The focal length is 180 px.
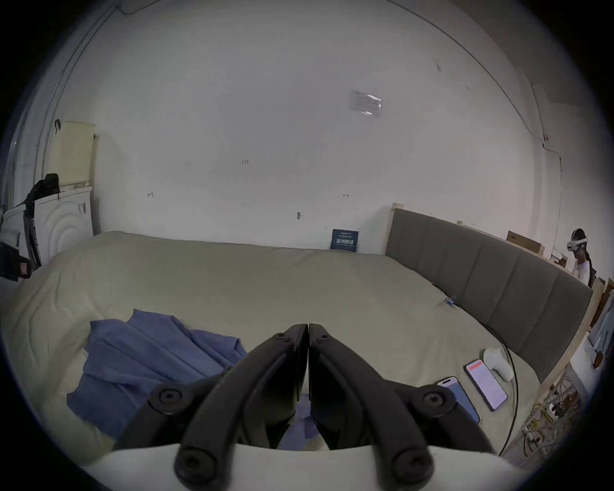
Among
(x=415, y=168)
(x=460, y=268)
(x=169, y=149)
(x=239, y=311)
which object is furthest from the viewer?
(x=415, y=168)

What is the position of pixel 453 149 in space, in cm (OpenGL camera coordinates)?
(123.3, 81.8, -106.1)

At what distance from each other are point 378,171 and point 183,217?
124.7 centimetres

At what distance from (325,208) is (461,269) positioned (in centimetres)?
79.0

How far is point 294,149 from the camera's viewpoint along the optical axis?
3.061 ft

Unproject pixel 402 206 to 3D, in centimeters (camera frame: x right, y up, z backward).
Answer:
(61.5, 25.8, -105.6)

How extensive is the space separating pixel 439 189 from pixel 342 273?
3.733 feet

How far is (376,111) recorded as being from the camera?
918 mm

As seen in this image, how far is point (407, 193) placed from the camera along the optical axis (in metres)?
1.122

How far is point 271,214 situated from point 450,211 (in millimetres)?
1461

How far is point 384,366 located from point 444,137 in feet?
5.392

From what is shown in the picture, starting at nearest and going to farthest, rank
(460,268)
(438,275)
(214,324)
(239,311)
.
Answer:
(214,324) < (239,311) < (460,268) < (438,275)

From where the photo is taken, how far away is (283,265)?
2.538 feet

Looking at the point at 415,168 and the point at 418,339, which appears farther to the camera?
the point at 415,168

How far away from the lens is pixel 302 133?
911 millimetres

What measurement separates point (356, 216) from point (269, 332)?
3.001 feet

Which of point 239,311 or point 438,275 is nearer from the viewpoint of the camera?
point 239,311

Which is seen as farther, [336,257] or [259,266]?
[336,257]

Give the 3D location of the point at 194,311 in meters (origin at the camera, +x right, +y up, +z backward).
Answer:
(-0.296, -0.174, -0.401)

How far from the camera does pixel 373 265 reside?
87.0 cm

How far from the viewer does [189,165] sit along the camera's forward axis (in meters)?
0.849

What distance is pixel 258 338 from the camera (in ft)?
1.212

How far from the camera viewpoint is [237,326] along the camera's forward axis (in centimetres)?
39.1
